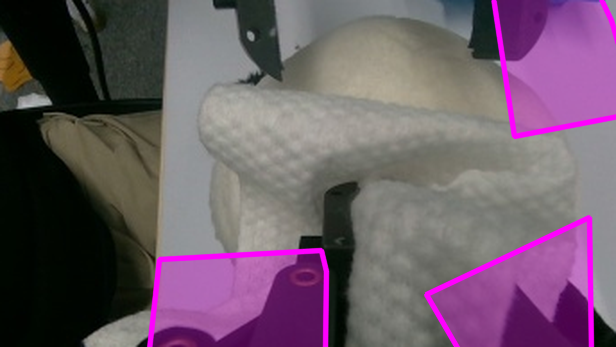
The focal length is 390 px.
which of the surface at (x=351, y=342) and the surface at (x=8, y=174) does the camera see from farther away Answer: The surface at (x=8, y=174)
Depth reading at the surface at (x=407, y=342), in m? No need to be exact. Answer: 0.06m
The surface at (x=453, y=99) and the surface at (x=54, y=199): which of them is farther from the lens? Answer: The surface at (x=54, y=199)
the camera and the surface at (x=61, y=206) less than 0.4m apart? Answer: Yes
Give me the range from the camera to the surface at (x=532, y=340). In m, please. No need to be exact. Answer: 0.06m
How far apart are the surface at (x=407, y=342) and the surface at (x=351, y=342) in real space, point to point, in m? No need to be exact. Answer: 0.01m
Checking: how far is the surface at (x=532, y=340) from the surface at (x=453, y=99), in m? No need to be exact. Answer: 0.06m
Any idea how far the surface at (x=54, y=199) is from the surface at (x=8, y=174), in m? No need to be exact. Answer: 0.03m
